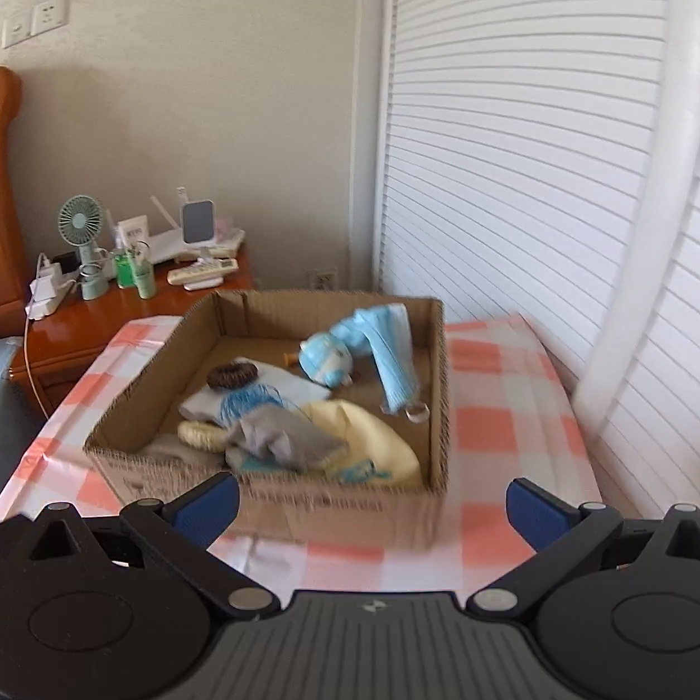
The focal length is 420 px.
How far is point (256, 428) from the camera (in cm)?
30.5
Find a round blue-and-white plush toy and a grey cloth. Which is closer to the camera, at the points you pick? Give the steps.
Round blue-and-white plush toy: at (324, 358), depth ≈ 37.8 cm
Grey cloth: at (278, 434), depth ≈ 30.1 cm
Compare the depths: 30.1 < 37.8
Closer: grey cloth
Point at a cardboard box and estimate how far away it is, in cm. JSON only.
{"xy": [259, 326], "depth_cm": 46.0}
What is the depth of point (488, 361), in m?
0.46
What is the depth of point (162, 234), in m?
0.81
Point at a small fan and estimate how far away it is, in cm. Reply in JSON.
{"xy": [80, 222], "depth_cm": 61.9}
